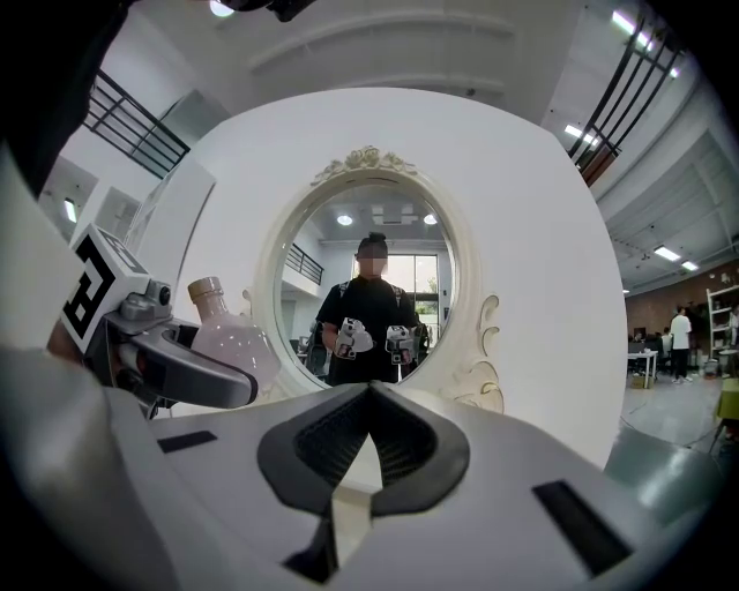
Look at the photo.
**Question:** Does the surface at column 476, row 359 fall at a range of less than 20 centimeters from the camera?
A. Yes B. No
**Answer:** B

**Question:** What is the true 3D distance from the surface at column 517, row 403 to the surface at column 499, row 338?
A. 17 centimeters B. 5 centimeters C. 10 centimeters
**Answer:** A

**Question:** What's the camera depth reading for the surface at column 502, row 348?
A. 33 centimeters B. 17 centimeters
**Answer:** A

